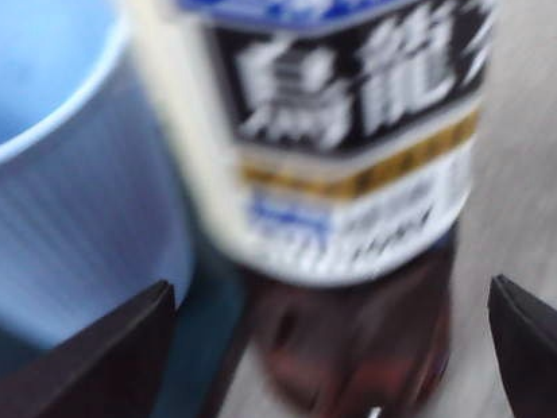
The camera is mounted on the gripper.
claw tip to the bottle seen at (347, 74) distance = 6 centimetres
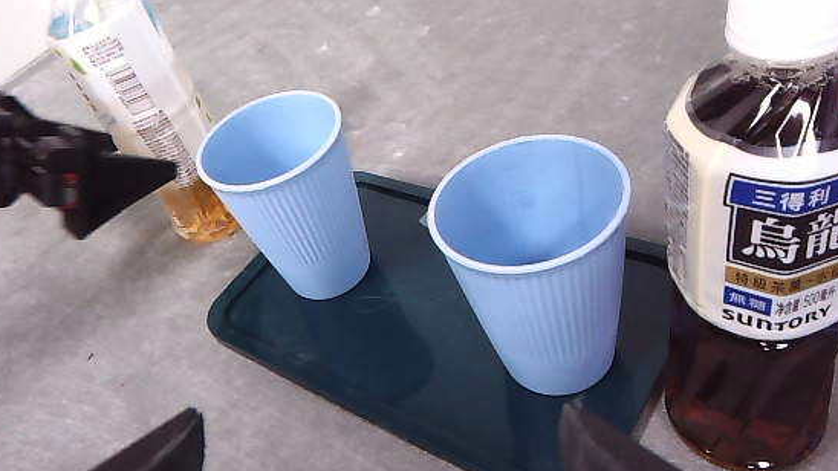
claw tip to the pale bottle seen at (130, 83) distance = 32 centimetres
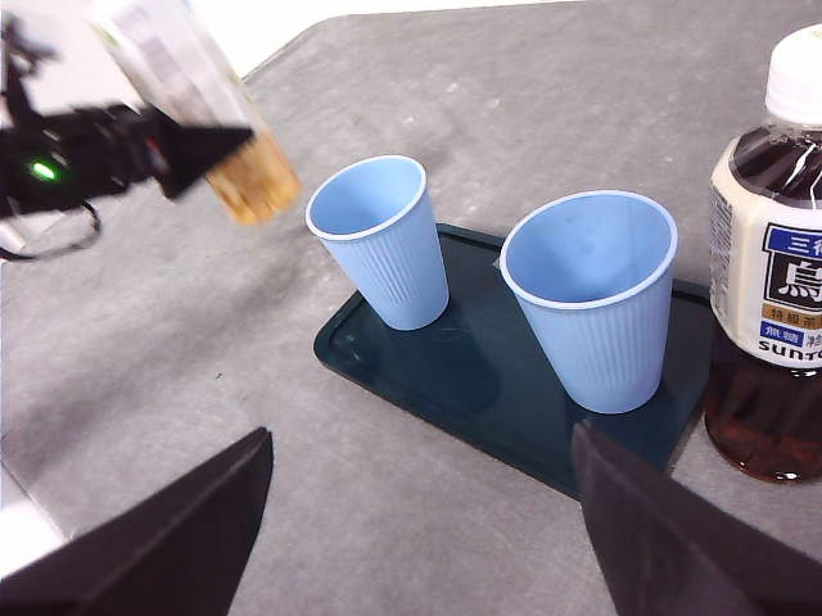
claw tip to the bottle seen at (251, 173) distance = 33 centimetres
